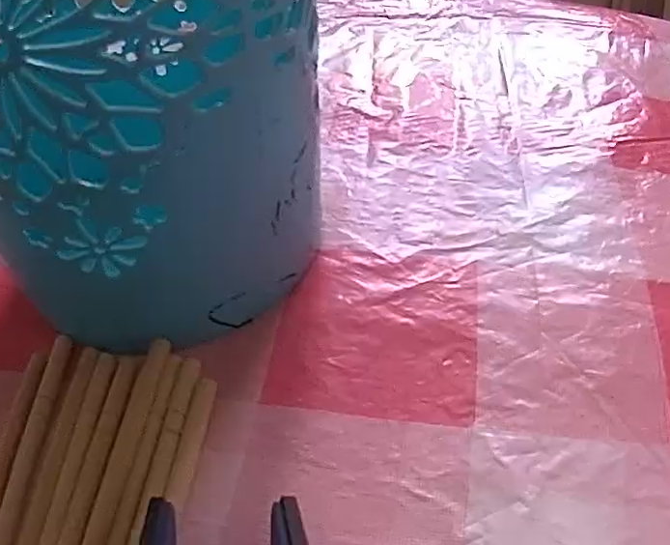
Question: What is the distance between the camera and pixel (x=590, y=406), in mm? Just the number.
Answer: 142

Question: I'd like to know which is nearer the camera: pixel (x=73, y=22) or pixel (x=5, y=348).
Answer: pixel (x=73, y=22)

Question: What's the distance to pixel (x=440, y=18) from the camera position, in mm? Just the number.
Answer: 300

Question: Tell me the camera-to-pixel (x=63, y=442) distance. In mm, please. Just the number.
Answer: 139

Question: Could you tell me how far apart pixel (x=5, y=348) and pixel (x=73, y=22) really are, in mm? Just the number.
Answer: 121

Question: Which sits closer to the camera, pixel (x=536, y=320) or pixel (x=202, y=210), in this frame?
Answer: pixel (x=202, y=210)

